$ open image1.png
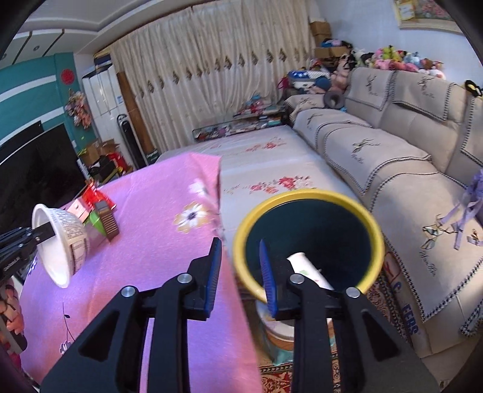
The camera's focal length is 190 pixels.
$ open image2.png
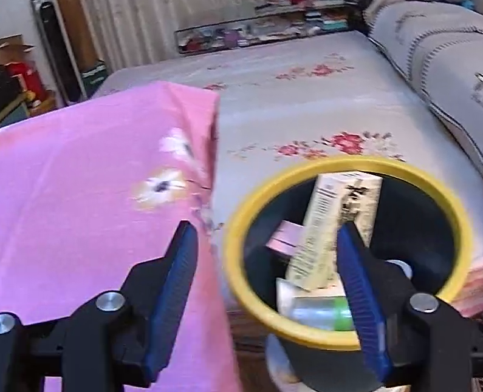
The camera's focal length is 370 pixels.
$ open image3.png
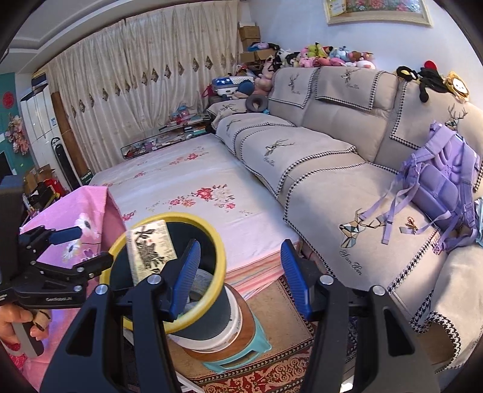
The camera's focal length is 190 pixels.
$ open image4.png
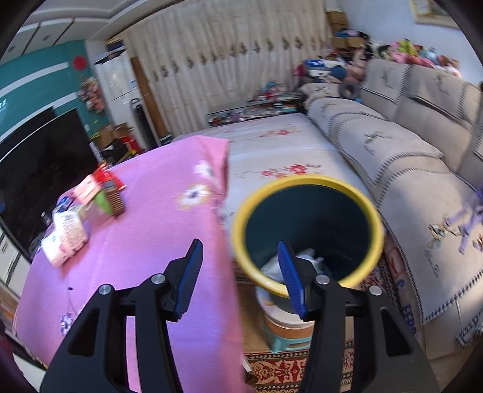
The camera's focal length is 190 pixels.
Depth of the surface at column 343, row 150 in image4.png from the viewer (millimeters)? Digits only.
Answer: 1045
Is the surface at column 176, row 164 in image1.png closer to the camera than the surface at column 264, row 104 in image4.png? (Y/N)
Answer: Y.
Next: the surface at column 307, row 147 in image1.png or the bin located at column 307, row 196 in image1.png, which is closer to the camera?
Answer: bin located at column 307, row 196 in image1.png
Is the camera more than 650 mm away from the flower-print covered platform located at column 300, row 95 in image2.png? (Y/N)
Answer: Y.
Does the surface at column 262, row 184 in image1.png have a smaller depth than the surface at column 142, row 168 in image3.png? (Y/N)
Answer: Y.
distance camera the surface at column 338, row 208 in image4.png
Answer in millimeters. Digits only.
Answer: 303
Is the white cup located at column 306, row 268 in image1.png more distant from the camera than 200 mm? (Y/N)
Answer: Y.
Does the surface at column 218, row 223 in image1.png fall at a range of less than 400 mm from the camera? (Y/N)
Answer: Y.
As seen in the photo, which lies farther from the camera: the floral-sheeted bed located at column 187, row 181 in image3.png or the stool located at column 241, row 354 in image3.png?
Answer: floral-sheeted bed
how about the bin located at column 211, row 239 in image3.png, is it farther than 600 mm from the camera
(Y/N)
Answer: N.
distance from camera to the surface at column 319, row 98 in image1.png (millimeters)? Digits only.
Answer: 1641
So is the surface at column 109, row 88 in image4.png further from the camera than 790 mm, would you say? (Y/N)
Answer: Y.
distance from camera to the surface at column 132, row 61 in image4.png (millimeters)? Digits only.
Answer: 1783
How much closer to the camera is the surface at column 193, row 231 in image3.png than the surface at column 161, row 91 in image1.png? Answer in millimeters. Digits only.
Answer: 1873
